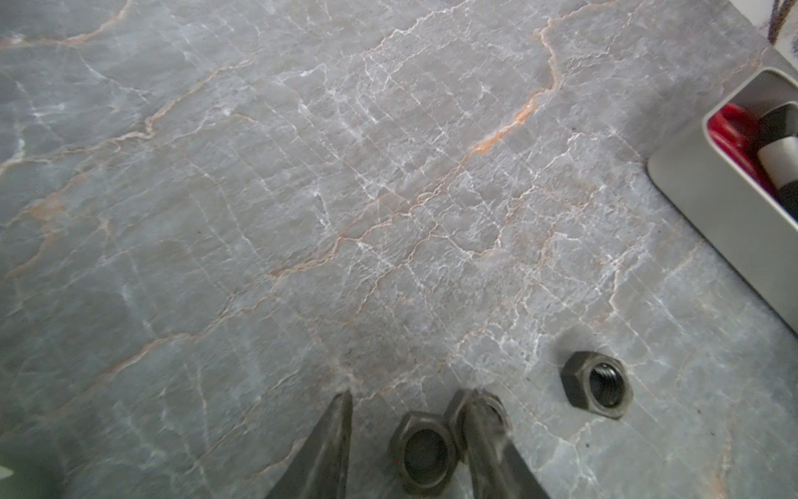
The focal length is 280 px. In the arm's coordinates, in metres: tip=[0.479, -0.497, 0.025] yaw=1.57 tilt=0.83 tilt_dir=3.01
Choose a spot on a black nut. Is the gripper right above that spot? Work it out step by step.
Black nut: pixel (424, 452)
Spot straight below the gripper: (401, 402)
Offset right in the image ≈ 0.008 m
Offset up in the image ≈ -0.016 m
Image right, in the arm's axes = (cos(yaw), sin(yaw)) = (cos(1.57), sin(1.57)) = (0.001, 1.000)
Image up, in the arm's axes = (-sin(yaw), cos(yaw)) = (-1.000, 0.001)
Move = offset right · image right + offset up · image up = 0.008 · (0.001, 1.000) + (-0.016) · (-1.000, 0.001) = (0.016, 0.008) m
Goal = tip + move = (0.479, -0.497) + (0.016, 0.008) = (0.495, -0.489) m
Length of the move = √(0.016² + 0.008²) = 0.018 m
Lined up (within 0.02 m)? 0.018 < 0.02, so yes
